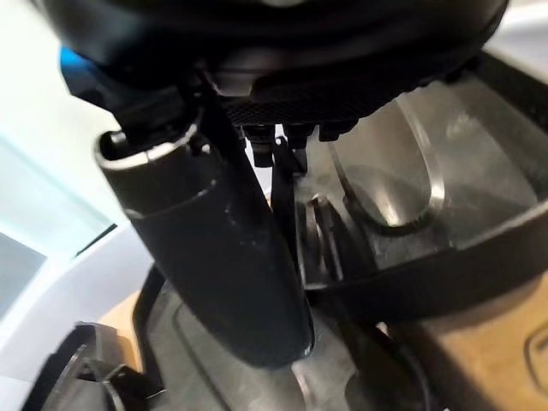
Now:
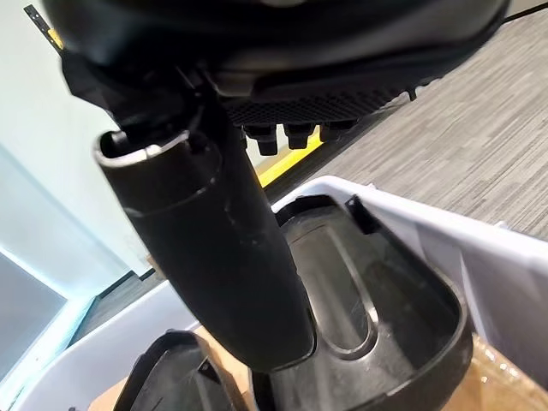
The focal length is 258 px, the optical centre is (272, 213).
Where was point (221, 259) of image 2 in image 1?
on the gripper
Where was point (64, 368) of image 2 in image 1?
[61, 287]
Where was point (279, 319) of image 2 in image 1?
on the gripper
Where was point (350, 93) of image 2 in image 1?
on the gripper
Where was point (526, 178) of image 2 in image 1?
hidden
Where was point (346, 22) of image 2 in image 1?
on the gripper
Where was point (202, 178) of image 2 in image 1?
on the gripper
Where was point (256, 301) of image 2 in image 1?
on the gripper
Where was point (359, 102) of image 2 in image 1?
on the gripper
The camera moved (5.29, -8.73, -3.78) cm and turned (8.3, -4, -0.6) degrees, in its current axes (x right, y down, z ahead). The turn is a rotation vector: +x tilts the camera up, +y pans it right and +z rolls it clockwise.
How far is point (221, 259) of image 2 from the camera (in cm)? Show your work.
Match in image 1: it moves with the camera, so can't triangulate
Depth: about 6.4 cm
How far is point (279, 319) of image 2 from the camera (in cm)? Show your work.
Match in image 1: it moves with the camera, so can't triangulate
Depth: about 7.5 cm
